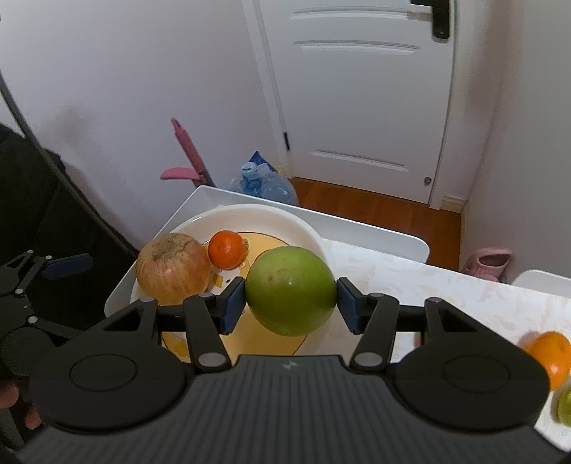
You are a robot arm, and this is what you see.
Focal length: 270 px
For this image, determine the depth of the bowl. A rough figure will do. 28 centimeters
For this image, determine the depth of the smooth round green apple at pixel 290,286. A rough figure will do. 12 centimeters
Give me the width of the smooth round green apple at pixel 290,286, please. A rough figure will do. 4 centimeters
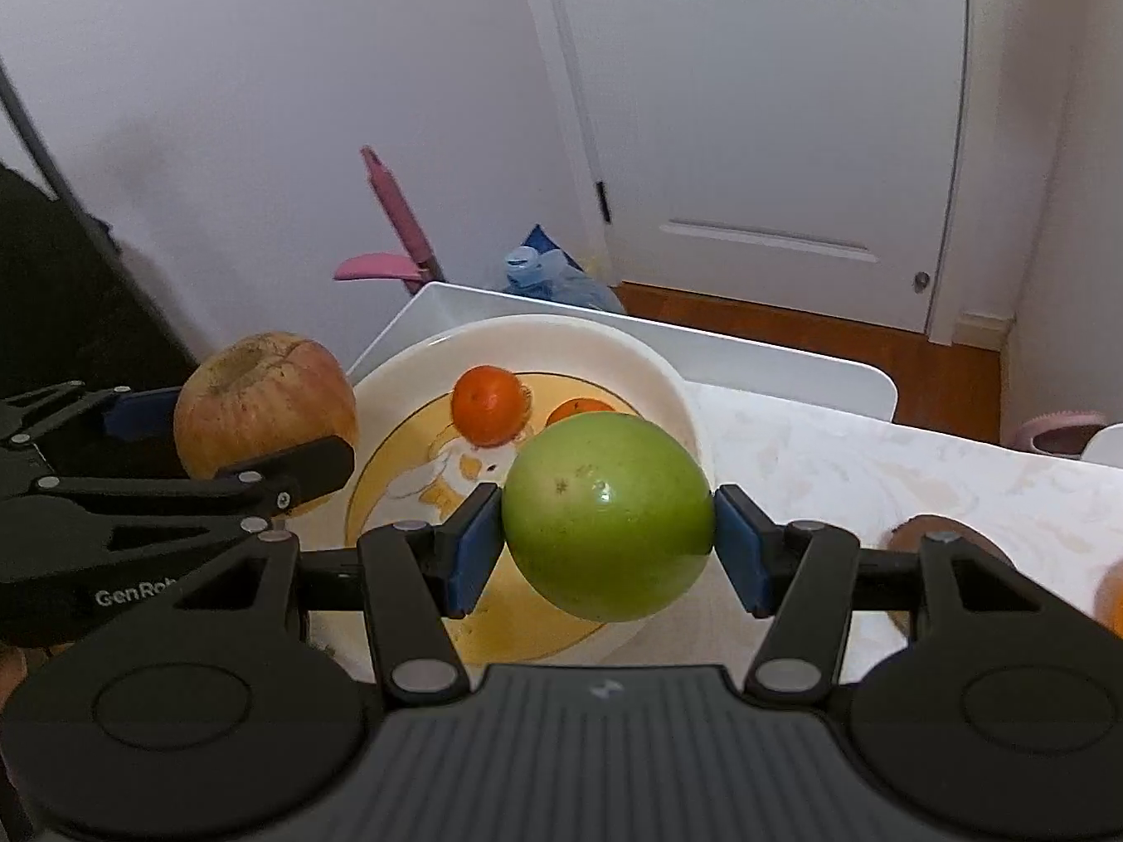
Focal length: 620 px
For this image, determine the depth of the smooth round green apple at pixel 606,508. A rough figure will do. 12 centimeters
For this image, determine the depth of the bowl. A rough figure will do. 31 centimeters
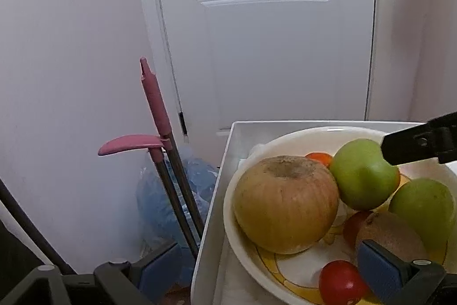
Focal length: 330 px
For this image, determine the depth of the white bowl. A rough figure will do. 32 centimeters
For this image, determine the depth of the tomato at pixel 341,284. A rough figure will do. 19 centimeters
